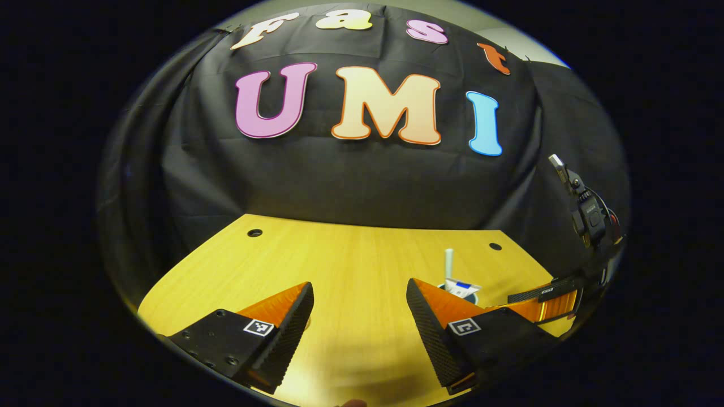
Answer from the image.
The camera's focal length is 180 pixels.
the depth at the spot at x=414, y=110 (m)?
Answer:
approximately 0.468 m
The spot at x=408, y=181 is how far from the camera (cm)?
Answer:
approximately 56.9 cm
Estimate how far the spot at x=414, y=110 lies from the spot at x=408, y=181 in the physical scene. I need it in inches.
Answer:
approximately 10.3 in
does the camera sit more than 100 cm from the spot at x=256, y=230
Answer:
no
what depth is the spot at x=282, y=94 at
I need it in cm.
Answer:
approximately 42.9 cm
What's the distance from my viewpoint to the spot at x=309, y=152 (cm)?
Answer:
approximately 52.4 cm
